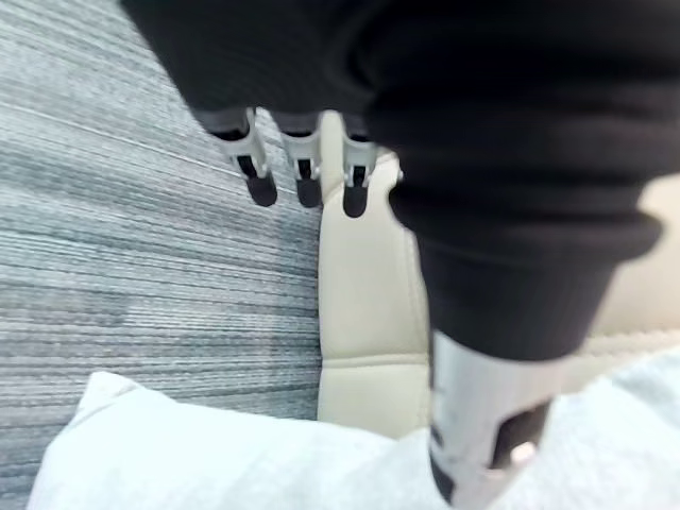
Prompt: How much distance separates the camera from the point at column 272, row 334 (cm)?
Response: 34.5cm

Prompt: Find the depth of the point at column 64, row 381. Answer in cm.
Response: 23.9cm

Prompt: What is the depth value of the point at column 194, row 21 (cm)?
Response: 4.9cm

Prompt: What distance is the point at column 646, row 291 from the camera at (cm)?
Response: 12.4cm

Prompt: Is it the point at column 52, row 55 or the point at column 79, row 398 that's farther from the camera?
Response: the point at column 52, row 55

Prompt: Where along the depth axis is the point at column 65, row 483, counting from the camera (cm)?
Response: 19.1cm

